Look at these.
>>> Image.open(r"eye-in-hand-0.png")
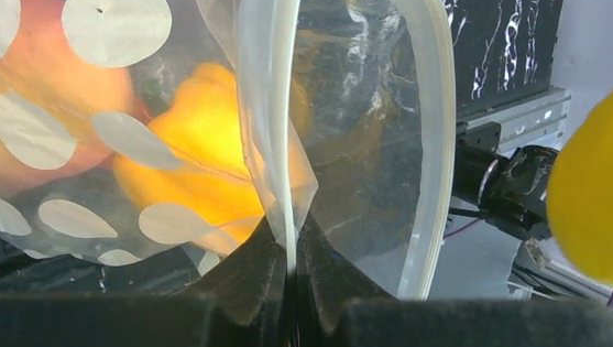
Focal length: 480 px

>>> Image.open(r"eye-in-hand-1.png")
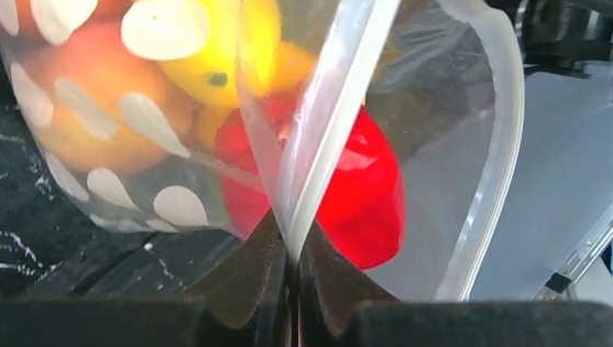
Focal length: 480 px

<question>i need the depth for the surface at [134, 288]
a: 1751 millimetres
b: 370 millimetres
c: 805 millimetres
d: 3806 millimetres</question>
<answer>b: 370 millimetres</answer>
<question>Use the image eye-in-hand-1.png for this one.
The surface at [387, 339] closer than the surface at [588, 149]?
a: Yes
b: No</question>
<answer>a: Yes</answer>
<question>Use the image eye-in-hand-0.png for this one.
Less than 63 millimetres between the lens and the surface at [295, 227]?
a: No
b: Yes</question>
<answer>a: No</answer>
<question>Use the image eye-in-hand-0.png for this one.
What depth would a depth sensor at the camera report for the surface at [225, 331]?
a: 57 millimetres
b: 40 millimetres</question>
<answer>b: 40 millimetres</answer>
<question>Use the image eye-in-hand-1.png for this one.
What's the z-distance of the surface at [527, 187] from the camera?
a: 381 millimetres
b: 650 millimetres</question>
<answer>b: 650 millimetres</answer>
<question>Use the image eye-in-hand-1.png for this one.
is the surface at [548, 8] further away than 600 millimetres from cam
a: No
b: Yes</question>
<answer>a: No</answer>
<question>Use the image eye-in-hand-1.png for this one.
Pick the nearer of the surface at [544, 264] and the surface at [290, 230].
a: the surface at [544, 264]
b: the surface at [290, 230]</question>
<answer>b: the surface at [290, 230]</answer>
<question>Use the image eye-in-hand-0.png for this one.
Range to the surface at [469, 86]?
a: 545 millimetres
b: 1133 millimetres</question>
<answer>a: 545 millimetres</answer>
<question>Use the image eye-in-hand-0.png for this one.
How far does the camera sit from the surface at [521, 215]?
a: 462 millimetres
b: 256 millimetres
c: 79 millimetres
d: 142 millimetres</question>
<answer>a: 462 millimetres</answer>
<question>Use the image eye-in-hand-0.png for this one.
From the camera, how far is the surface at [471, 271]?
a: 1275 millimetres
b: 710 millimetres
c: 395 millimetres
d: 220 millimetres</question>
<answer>b: 710 millimetres</answer>
